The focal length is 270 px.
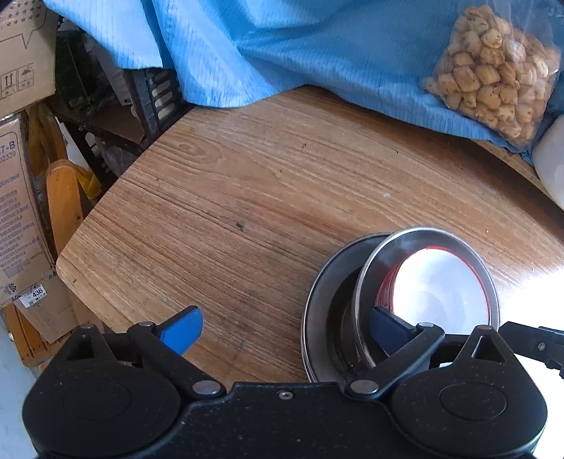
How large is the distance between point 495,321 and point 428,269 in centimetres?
7.7

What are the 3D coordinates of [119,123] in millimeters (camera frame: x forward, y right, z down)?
(383, -285, -189)

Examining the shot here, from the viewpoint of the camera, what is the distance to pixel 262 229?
9.77 inches

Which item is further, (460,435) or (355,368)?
(355,368)

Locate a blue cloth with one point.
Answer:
(283,49)

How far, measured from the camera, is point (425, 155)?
0.320 metres

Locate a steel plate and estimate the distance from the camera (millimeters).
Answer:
[319, 294], 184 millimeters

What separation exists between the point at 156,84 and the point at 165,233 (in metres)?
0.216

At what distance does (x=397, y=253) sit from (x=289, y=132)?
215 mm

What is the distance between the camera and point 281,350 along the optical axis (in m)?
0.194

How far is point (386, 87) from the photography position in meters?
0.278

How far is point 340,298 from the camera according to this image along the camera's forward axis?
18.4 centimetres

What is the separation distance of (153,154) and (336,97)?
0.902ft

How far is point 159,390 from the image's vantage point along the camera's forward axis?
0.052 metres

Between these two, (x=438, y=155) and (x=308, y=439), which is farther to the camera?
(x=438, y=155)

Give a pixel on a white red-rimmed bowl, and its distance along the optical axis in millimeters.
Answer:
(437,292), 151 millimeters

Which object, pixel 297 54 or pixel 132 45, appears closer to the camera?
pixel 132 45

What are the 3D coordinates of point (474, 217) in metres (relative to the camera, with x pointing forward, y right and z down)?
(0.273, 0.239, -0.019)

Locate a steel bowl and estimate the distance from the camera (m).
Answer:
(369,278), 0.166 m

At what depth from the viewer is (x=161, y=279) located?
0.217 meters

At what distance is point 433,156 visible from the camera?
32.1 centimetres
